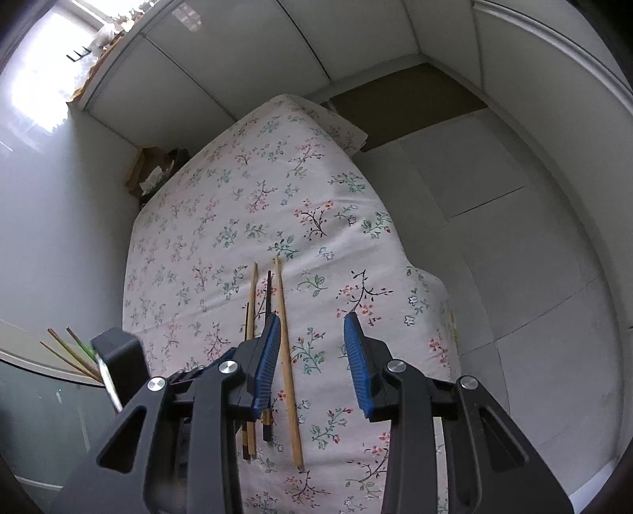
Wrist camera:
Note to self: check how much farther the cardboard box at pixel (154, 170) is from the camera than the point at (131, 319). Report lengths in cm. It's 19.9 centimetres farther away.
For the point at (173, 126) and the point at (216, 63), how much farther from the camera is the first in cm? By about 17.3 centimetres.
Is the point at (441, 97) in excess of 100 centimetres from the lens? Answer yes or no. No.
Depth of the point at (228, 335) from the viewer in cm? Looks like 28.6 centimetres.
how far away is the point at (216, 254) from the camera in this shot
Report lengths in cm. About 34.8 centimetres.
Can you tell how far the point at (497, 248) is from the camera in cm? That's 42.8 centimetres.
